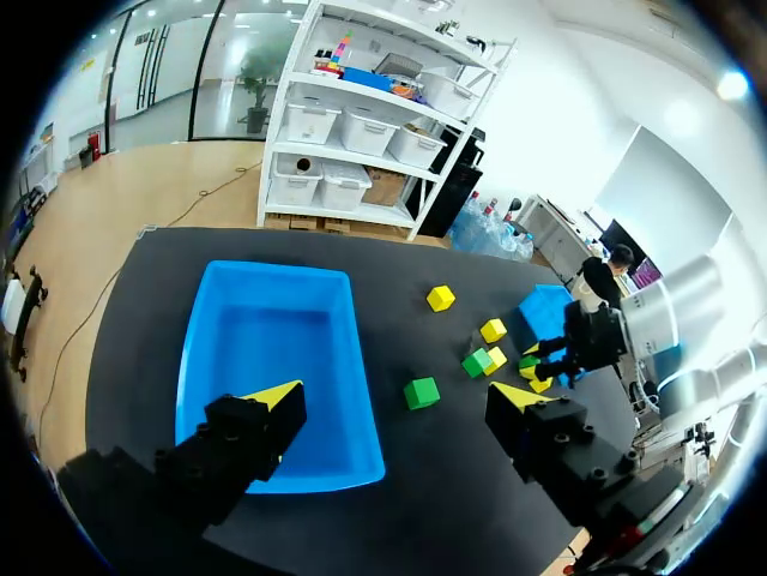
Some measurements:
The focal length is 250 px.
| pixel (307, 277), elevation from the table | 62 mm |
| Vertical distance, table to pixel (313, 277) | 63 mm |
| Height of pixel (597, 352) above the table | 155 mm |
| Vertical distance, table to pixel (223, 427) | 189 mm |
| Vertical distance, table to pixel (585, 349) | 144 mm |
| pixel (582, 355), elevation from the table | 134 mm |
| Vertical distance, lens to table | 276 mm |
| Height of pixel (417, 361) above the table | 0 mm |
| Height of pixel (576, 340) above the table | 141 mm |
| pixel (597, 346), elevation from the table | 161 mm |
